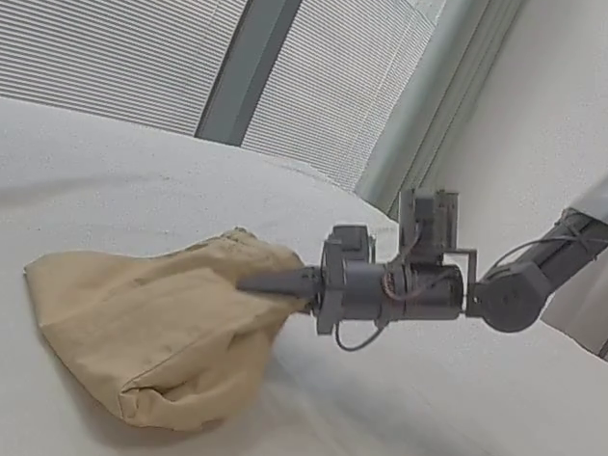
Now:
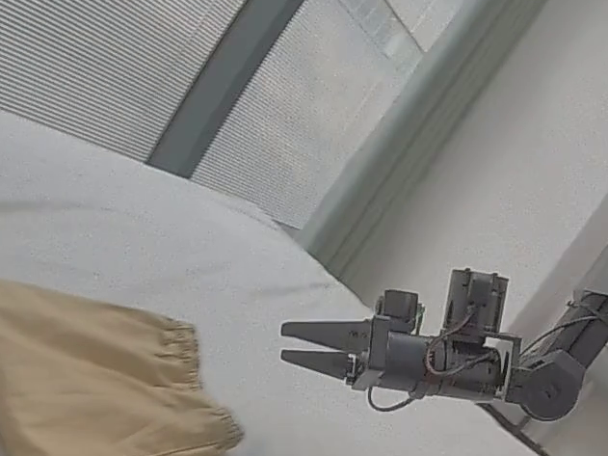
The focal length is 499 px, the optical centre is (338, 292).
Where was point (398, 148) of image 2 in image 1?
[439, 92]
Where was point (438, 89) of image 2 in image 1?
[470, 25]
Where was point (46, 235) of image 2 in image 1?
[112, 208]
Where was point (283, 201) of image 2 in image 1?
[334, 159]
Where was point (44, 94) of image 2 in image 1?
[83, 91]
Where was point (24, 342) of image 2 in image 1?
[111, 292]
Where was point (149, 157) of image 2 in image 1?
[196, 131]
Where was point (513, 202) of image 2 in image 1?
[563, 130]
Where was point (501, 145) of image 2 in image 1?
[543, 73]
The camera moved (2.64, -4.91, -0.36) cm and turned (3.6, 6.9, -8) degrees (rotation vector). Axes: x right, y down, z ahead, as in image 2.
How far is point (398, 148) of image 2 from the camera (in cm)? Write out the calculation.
Match in image 1: (439, 92)
Lens distortion: too large to triangulate
Depth by eye ≈ 203.5 cm
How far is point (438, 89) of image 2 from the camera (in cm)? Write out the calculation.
Match in image 1: (470, 25)
Lens distortion: too large to triangulate
Depth by eye ≈ 196.6 cm
